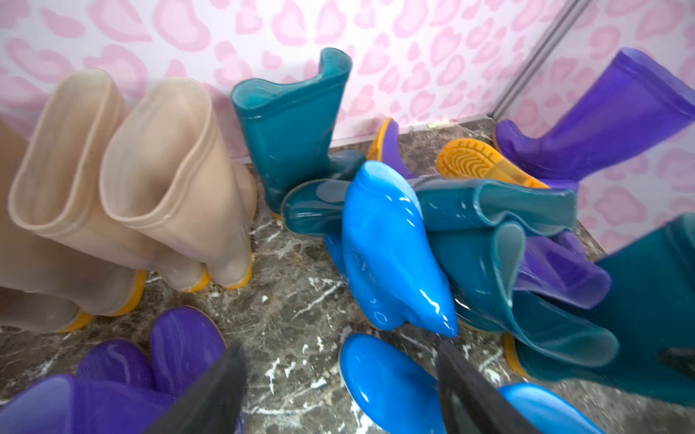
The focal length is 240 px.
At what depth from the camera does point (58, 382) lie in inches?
5.13

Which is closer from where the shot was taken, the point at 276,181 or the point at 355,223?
the point at 355,223

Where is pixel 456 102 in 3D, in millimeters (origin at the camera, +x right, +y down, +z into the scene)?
(335, -304, 693)

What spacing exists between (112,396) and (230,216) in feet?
0.572

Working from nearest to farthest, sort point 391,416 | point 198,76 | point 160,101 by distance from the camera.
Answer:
point 160,101 → point 391,416 → point 198,76

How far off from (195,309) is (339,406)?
0.258 meters

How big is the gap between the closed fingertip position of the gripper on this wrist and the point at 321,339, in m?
0.336

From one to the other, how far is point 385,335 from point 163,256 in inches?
13.62

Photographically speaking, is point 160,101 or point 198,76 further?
point 198,76

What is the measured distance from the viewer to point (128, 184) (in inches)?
8.67

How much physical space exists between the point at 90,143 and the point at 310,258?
1.085 feet

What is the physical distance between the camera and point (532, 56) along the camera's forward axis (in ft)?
2.078

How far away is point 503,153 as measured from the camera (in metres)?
0.647

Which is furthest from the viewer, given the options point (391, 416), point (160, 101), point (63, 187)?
point (391, 416)

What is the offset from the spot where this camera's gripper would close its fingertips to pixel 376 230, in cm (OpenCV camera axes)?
(3.8, -3.6, 16.1)

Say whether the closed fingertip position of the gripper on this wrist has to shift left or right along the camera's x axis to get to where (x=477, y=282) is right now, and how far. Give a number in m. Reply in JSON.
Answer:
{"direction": "right", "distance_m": 0.122}

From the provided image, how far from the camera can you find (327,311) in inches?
16.58

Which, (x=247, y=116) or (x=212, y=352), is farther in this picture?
(x=212, y=352)

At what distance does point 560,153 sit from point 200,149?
676mm

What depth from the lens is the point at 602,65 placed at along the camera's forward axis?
54.1cm

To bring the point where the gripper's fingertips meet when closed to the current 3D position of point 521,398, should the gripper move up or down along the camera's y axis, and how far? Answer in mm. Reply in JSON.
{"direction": "down", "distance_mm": 58}

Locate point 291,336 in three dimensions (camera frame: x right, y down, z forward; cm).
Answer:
(-7.9, 18.4, 39.6)

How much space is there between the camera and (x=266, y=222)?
1.602 feet

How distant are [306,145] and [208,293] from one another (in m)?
0.286

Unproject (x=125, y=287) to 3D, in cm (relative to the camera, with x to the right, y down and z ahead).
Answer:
(-31.8, 9.9, 36.0)

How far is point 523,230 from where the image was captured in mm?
204

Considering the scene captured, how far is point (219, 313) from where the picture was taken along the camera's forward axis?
400 mm
